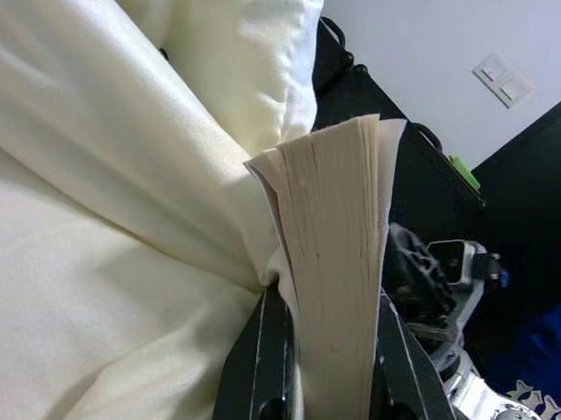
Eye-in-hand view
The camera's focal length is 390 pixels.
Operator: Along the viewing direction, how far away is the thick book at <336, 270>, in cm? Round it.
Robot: Roughly 7 centimeters.
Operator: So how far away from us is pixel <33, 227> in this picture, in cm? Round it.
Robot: Estimated at 9 centimeters.
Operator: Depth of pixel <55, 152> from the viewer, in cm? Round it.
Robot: That's 9 centimeters.
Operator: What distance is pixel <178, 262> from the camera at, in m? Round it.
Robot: That's 0.10 meters.
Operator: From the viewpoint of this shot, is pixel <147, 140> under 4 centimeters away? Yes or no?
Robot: No
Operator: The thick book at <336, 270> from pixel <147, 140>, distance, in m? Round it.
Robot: approx 0.06 meters
